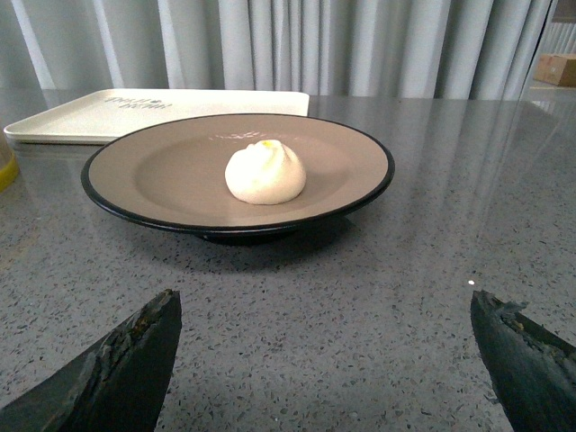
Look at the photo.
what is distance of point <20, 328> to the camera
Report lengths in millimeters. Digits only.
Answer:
184
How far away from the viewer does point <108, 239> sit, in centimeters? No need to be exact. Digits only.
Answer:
25
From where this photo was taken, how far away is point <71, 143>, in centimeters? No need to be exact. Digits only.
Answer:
43
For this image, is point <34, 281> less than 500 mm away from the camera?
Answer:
Yep.
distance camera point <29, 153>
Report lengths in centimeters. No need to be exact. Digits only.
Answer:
41
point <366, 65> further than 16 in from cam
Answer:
Yep.
